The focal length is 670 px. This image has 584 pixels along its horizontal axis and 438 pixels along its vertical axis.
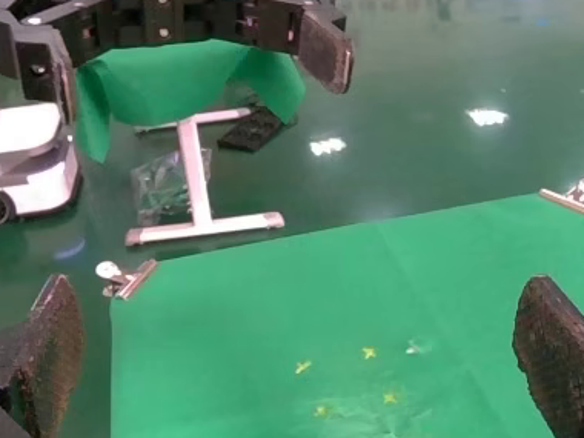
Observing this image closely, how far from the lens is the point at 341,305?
723 mm

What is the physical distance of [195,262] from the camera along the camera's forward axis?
80.3cm

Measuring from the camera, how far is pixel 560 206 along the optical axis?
2.937ft

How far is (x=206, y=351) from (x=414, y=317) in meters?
0.218

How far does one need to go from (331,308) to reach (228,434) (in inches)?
7.76

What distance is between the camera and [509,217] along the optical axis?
0.871 metres

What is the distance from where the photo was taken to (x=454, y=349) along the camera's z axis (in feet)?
2.163

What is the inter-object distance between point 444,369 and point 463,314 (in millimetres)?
88

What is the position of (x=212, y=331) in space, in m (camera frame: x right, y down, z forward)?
(-0.083, 0.118, 0.693)

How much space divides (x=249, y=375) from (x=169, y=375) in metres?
0.078

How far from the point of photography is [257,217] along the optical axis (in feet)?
6.750

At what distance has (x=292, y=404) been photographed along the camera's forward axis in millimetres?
603

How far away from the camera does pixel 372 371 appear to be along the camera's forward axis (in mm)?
635

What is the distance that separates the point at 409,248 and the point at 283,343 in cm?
22.3

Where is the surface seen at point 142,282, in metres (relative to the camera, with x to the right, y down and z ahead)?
(-0.176, 0.074, 0.774)

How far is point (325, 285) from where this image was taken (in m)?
0.757

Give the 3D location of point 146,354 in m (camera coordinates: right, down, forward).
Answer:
(-0.147, 0.137, 0.664)

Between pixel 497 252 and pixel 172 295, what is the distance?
381mm
